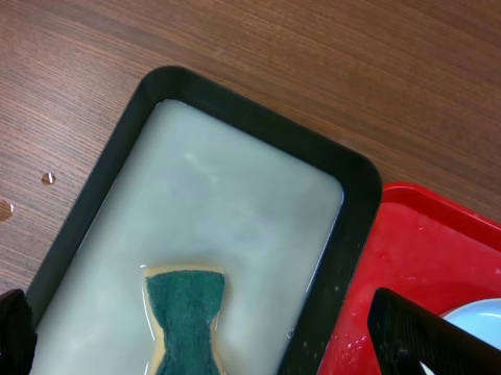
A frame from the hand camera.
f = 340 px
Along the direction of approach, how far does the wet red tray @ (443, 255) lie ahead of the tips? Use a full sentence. Along the tool axis, the wet red tray @ (443, 255) sits beyond the tool tip by 15.1 centimetres.
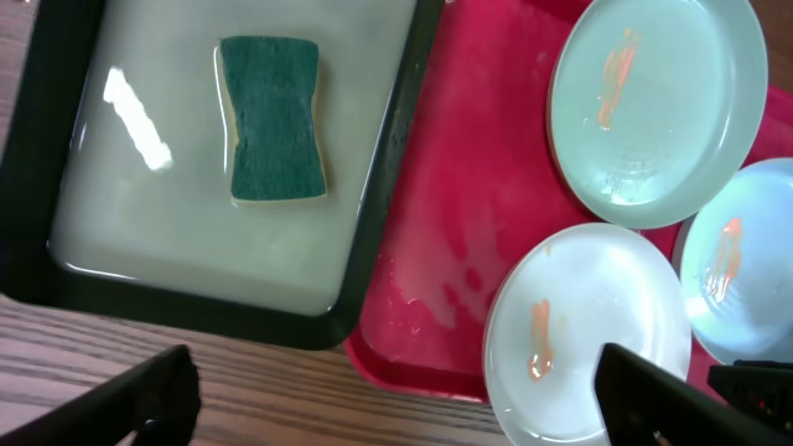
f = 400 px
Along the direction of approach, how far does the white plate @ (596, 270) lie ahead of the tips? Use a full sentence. Along the tool axis, the white plate @ (596, 270) sits beyond the tool tip by 19.6 centimetres.
